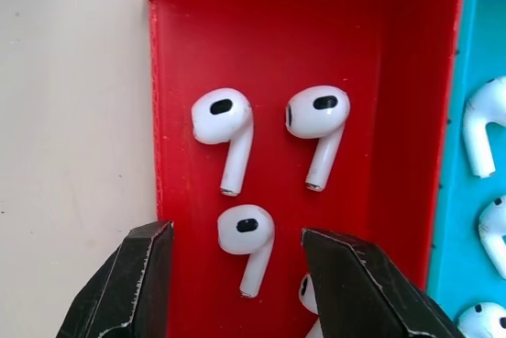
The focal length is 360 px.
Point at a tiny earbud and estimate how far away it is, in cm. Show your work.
Position in the image: (223, 112)
Edges: (219, 89), (230, 194)
Size in pixels = √((230 − 219)² + (194 − 89)²) = 106 px
True size ≈ 2.9 cm
Depth = focal length × true size / size in pixels = 360 × 2.9 / 106 = 9.8 cm
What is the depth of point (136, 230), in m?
0.103
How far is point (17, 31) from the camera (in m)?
0.103
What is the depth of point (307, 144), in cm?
11.1
